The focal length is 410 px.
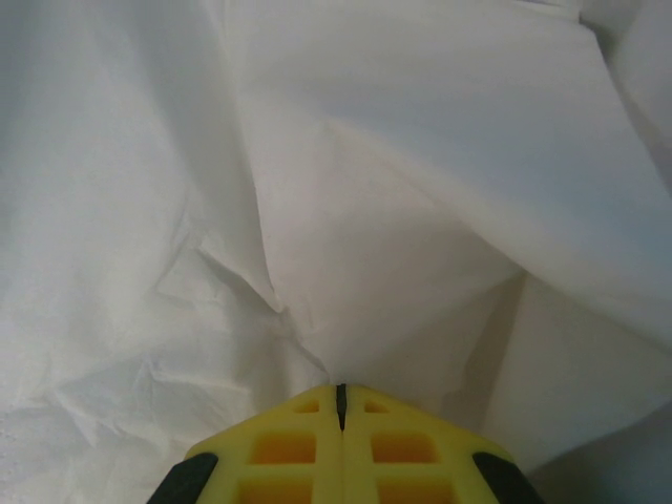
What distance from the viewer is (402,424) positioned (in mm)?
73

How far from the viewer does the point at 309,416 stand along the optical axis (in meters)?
0.076

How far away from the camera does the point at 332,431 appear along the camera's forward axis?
0.070 metres

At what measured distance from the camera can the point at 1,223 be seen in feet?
0.380

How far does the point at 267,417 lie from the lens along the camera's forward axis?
75mm

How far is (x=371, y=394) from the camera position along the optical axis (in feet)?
0.280

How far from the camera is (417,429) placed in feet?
0.232

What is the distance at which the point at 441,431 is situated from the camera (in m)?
0.069

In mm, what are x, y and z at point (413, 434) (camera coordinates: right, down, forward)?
(13, 31, 71)

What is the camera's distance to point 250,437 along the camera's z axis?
6.9 centimetres
